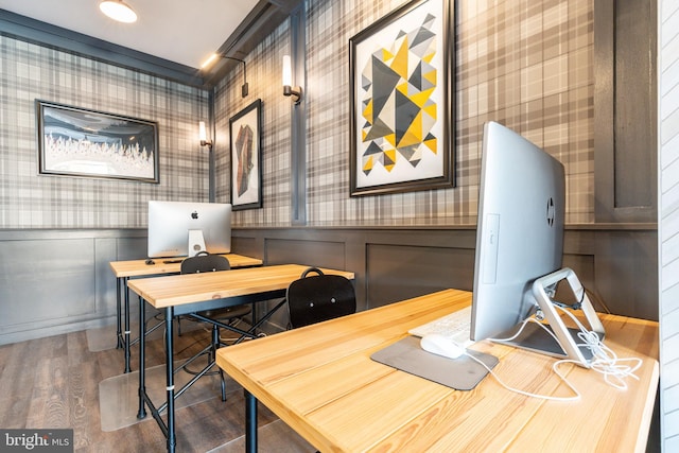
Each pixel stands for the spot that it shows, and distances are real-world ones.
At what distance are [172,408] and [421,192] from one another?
1606 millimetres

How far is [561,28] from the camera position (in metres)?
1.24

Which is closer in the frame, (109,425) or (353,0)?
(109,425)

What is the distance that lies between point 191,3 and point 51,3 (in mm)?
1172

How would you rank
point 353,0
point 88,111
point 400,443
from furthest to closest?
1. point 88,111
2. point 353,0
3. point 400,443

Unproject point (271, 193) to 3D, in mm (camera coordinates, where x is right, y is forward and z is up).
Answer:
(-642, 2965, 309)

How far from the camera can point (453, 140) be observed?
61.9 inches

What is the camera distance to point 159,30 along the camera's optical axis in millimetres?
2980

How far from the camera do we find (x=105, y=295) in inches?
129

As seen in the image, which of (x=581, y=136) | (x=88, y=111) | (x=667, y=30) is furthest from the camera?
(x=88, y=111)

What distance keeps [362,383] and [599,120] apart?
1.24 m

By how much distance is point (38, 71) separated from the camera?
303cm

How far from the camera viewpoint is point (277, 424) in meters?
1.67

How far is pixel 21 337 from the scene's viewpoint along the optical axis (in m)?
2.84

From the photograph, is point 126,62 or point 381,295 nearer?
point 381,295

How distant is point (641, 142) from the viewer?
3.49 feet

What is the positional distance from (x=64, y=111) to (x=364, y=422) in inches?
161

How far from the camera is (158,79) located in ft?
12.1

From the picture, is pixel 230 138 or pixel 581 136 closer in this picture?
pixel 581 136

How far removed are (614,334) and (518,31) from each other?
4.07 feet

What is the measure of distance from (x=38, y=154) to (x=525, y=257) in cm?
410

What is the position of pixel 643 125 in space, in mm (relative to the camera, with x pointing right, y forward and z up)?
(1018, 1059, 338)

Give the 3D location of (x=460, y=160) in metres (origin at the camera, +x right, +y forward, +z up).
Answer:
(0.60, 1.56, 0.33)
